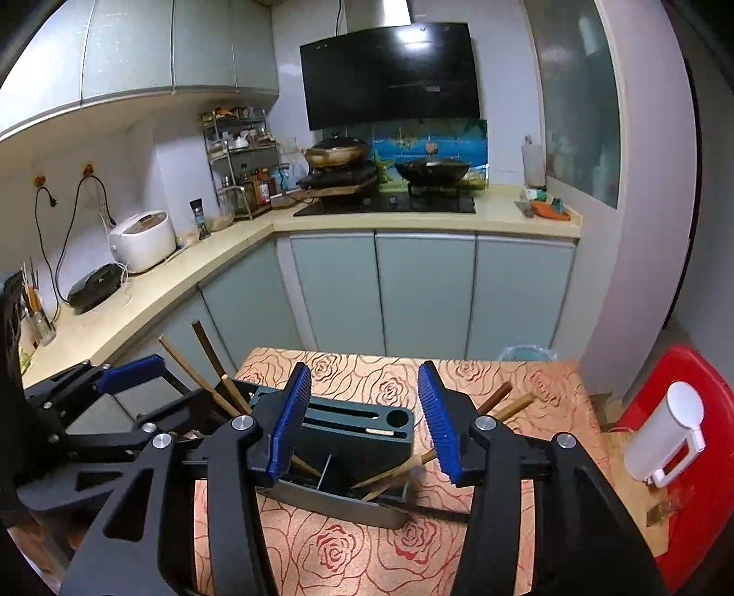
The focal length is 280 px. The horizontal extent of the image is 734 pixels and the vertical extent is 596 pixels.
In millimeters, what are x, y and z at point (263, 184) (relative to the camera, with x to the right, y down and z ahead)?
(-535, -617, 1341)

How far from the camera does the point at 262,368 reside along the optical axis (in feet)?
1.73

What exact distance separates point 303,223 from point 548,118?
4.074 feet

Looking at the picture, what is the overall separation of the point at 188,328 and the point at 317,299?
2.015 feet

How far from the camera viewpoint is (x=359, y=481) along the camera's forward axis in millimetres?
266

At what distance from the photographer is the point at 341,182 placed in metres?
1.09

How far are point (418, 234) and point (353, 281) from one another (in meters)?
0.33

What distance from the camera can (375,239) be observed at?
1022 millimetres

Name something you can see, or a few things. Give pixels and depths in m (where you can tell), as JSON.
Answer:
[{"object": "white dispenser", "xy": [665, 435]}, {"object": "spice rack", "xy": [243, 160], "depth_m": 1.232}, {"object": "kitchen counter", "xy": [184, 279], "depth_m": 0.714}, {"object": "red stool", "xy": [705, 497]}, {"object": "rice cooker", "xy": [142, 240], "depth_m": 0.790}]

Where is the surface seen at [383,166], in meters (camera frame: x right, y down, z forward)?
(0.099, -0.714, 1.384)

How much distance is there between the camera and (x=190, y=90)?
28.99 inches

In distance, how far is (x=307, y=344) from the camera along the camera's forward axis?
144.3 cm

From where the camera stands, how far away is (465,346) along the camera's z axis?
115.2 cm

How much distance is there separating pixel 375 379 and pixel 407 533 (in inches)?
10.65

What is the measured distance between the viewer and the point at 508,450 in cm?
6.6

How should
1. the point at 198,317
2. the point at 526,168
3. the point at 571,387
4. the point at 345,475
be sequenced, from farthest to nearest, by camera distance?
1. the point at 526,168
2. the point at 198,317
3. the point at 571,387
4. the point at 345,475

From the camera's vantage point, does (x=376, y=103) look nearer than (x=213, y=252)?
No

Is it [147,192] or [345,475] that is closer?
[345,475]
